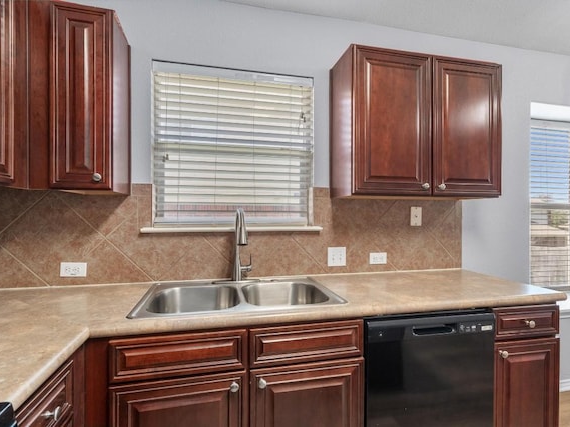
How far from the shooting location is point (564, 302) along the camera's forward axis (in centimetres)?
254

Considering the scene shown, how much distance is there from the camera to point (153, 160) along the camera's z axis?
6.17 ft

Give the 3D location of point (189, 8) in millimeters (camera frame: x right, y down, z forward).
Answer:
(-541, -1168, 1897)

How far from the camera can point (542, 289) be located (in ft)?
5.55

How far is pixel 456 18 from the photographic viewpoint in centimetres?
208

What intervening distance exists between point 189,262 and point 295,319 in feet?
2.74

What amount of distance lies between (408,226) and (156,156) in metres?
1.62

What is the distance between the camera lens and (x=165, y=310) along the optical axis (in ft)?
5.56

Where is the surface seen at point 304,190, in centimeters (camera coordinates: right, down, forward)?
(12, -14, 208)

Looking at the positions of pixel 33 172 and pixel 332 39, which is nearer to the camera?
pixel 33 172

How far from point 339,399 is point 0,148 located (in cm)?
162

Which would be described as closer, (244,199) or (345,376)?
(345,376)

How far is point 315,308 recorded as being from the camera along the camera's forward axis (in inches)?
52.7

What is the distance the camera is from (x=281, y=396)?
1291mm

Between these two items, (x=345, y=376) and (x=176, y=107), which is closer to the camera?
(x=345, y=376)

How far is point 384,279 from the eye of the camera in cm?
193

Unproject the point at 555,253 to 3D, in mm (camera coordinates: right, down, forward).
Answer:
(2270, 337, 2745)

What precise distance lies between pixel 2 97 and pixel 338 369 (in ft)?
5.47

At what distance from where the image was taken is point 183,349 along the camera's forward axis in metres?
1.21

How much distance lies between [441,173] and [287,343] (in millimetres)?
1257

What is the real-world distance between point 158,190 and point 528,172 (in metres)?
2.56
